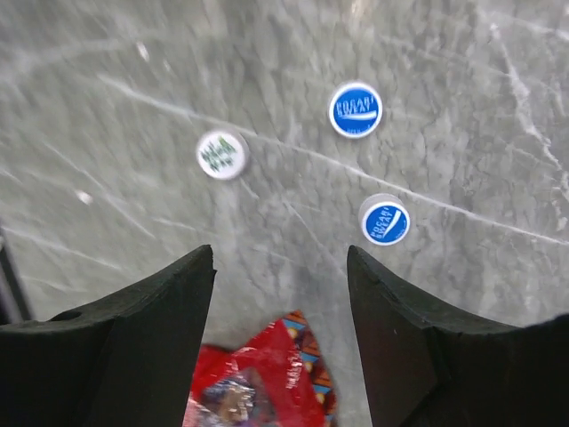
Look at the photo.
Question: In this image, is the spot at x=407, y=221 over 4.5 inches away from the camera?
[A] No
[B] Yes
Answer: B

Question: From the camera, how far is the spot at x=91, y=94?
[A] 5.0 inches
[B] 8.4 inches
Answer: B

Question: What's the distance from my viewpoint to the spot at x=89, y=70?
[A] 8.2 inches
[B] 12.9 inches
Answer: A

